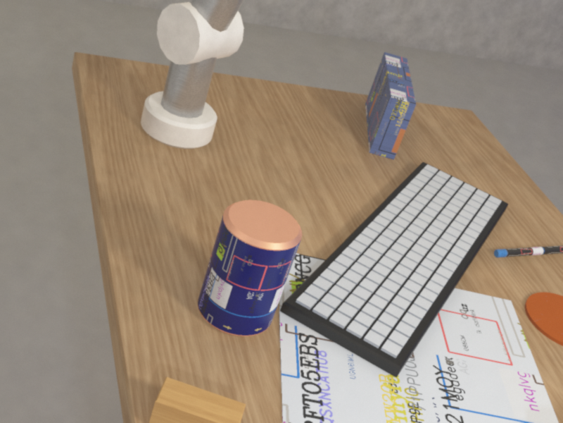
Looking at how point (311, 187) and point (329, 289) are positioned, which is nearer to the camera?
point (329, 289)

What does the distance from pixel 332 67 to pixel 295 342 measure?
2.609 metres

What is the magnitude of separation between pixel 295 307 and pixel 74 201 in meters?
1.383

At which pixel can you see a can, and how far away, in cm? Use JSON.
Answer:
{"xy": [248, 267], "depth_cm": 76.3}

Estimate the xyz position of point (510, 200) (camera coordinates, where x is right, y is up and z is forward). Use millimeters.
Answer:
(321, 15, 1211)

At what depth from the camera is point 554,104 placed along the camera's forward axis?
145.34 inches

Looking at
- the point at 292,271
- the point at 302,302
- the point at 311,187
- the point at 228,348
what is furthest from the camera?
the point at 311,187

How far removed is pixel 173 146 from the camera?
107.1 cm

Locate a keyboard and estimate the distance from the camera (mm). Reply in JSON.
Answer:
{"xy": [397, 268], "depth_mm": 950}

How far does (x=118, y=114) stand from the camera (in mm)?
1101

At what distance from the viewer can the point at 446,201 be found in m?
1.117

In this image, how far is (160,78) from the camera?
1.222 metres

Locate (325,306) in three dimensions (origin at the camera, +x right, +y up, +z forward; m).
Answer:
(0.043, -0.094, 0.855)

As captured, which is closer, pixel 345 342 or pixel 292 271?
pixel 345 342

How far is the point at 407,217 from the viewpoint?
105.0 cm

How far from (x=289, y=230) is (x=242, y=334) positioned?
109 mm

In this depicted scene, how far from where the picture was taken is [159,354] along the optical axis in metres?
0.761

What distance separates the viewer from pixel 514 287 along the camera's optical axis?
1.020 m

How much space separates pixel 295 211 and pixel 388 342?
245 mm
